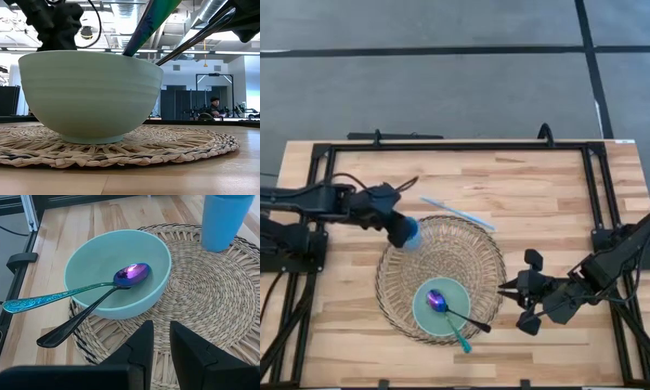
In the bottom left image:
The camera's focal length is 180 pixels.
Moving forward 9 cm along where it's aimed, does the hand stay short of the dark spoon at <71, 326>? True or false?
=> false
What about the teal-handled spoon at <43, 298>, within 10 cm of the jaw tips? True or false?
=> false
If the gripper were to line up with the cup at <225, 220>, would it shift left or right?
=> right
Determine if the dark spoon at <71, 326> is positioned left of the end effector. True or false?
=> true
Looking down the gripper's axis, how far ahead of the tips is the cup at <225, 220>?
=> 9.4 in
